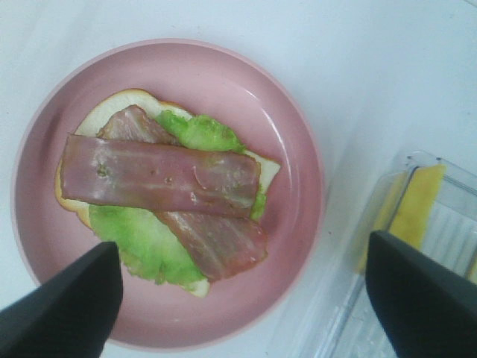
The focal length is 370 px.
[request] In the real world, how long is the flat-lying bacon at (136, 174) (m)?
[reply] 0.126 metres.
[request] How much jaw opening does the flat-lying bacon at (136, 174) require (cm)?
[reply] 4.3 centimetres.
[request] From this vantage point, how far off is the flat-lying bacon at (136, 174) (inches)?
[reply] 9.4 inches.
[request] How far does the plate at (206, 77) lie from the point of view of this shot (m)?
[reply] 0.271 metres.
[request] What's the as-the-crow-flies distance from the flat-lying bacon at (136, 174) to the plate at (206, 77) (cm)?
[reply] 8.7 centimetres.
